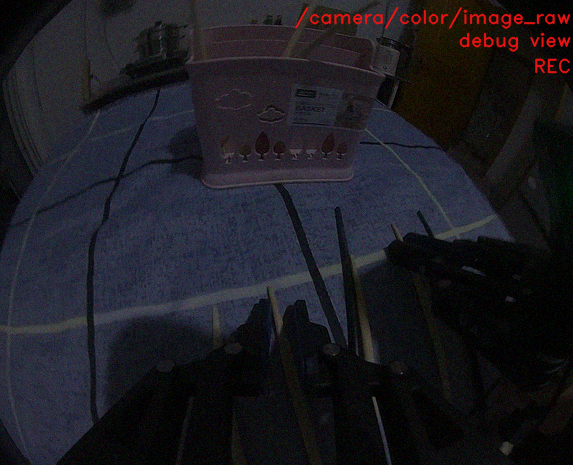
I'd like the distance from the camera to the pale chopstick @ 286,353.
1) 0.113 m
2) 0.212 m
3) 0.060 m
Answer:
1
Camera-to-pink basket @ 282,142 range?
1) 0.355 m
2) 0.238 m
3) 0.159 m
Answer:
3
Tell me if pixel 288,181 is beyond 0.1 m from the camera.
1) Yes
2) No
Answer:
1
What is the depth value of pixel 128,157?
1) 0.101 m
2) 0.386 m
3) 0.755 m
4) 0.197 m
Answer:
4
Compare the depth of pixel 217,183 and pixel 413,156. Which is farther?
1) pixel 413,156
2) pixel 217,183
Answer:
1
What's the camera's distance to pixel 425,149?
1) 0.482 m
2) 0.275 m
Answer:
2
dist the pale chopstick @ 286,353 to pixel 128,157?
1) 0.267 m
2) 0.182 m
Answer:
1
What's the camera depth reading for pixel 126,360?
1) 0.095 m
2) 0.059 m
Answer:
1
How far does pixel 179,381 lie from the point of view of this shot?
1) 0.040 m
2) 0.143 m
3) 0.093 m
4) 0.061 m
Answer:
4
